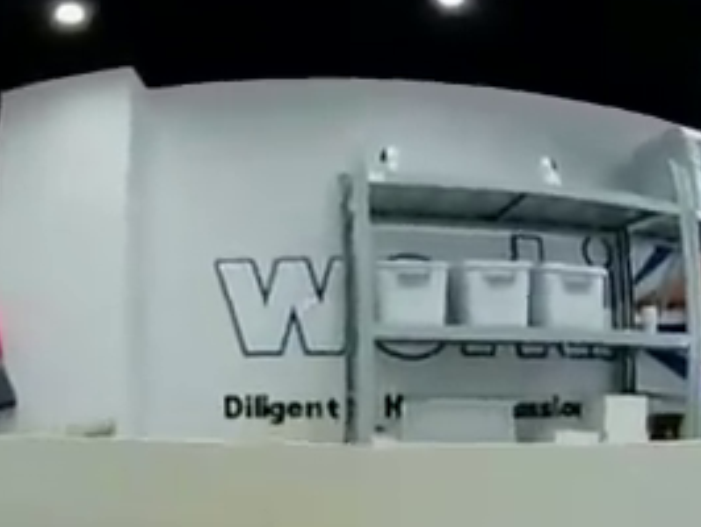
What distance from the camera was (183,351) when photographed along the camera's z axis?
2.479 meters

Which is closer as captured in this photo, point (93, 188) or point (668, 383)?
point (93, 188)

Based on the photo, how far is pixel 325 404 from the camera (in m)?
2.508

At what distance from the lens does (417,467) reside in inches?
4.92

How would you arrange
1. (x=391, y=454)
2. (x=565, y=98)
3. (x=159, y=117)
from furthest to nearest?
(x=565, y=98), (x=159, y=117), (x=391, y=454)

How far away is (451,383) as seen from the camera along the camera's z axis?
8.356 feet

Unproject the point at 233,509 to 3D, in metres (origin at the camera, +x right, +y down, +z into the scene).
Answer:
(-0.026, 0.058, 0.119)

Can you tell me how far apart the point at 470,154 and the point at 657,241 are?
116.4 centimetres

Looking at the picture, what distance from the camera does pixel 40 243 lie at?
2.227 meters

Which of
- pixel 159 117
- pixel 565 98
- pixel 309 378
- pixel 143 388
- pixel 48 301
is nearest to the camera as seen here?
pixel 48 301

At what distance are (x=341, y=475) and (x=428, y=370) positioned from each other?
2486 mm

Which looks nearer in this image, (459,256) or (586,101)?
(459,256)

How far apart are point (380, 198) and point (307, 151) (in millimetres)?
637

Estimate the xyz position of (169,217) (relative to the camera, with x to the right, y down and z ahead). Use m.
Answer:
(-0.852, -0.239, 2.593)

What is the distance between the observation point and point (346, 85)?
282.5 cm

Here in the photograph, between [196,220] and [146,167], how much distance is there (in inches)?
14.25

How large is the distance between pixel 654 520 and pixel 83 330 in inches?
93.92

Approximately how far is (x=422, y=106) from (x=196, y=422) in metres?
1.961

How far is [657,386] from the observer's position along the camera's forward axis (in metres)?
2.641

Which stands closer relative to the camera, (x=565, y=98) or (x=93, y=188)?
(x=93, y=188)

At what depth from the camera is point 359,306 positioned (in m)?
1.984

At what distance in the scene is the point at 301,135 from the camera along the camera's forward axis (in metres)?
2.736

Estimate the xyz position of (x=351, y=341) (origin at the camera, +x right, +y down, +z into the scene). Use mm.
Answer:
(7, 355, 2559)
